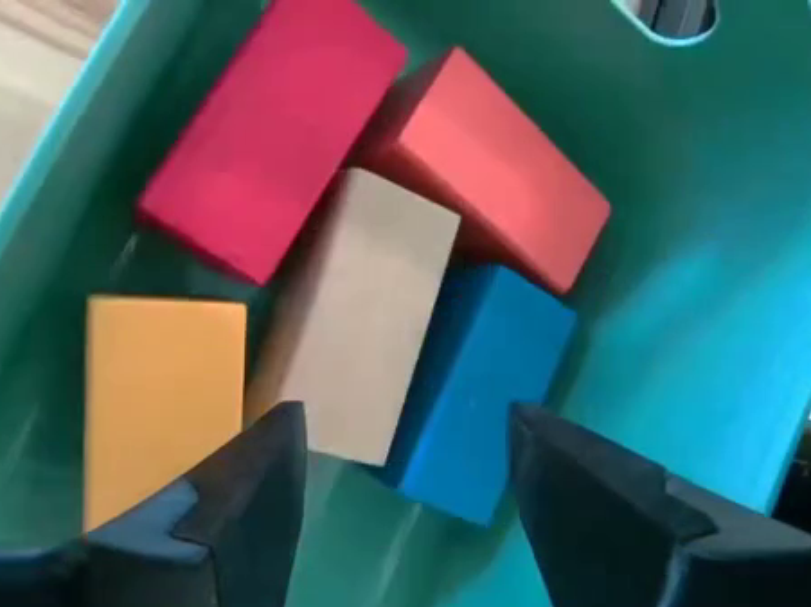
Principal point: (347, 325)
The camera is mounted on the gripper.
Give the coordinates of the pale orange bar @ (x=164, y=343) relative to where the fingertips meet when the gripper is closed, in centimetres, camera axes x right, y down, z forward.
(-4.6, -1.5, -0.1)
